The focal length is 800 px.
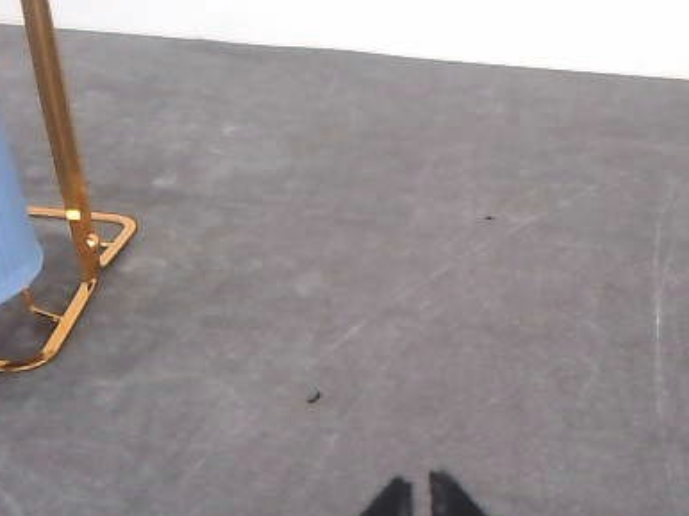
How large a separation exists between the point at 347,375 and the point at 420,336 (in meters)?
0.042

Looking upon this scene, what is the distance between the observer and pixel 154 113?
56.5cm

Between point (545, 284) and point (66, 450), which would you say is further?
point (545, 284)

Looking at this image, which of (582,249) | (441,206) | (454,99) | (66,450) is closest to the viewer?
(66,450)

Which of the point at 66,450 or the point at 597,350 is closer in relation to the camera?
the point at 66,450

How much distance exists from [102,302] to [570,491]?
0.216 metres

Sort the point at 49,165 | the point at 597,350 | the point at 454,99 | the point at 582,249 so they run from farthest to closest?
the point at 454,99, the point at 49,165, the point at 582,249, the point at 597,350

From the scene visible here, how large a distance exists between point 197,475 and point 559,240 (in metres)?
0.237

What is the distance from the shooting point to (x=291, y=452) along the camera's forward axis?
28.6 cm

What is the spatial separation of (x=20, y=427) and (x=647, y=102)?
51.2cm

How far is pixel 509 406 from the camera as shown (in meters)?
0.308

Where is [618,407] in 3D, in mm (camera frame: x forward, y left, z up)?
(308, -108, -59)

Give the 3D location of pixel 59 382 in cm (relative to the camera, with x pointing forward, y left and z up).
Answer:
(31.9, 10.8, -4.8)

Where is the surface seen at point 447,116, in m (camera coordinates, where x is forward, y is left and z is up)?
(0.579, -0.073, 0.100)

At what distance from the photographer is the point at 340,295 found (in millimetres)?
376

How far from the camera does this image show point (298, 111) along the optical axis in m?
0.578

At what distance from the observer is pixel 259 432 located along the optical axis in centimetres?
29.5

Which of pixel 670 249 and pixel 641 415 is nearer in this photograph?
pixel 641 415

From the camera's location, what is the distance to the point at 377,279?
387mm

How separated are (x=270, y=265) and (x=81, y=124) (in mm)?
214

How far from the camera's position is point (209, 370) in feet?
1.071

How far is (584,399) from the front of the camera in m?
0.312

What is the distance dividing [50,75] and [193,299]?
0.108 m
